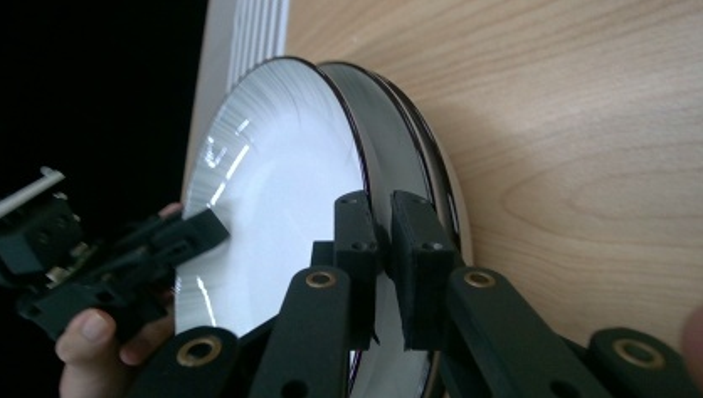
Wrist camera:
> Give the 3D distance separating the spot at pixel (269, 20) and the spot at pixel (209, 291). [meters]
0.252m
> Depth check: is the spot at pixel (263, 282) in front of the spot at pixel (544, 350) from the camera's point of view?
no
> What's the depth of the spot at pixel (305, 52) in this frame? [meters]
0.268m
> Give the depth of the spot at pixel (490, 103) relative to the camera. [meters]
0.135m
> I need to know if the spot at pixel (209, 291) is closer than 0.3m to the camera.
yes
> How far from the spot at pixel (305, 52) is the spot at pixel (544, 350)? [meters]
0.258m
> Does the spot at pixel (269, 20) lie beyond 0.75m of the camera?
no
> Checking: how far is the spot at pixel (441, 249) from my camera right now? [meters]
0.075m
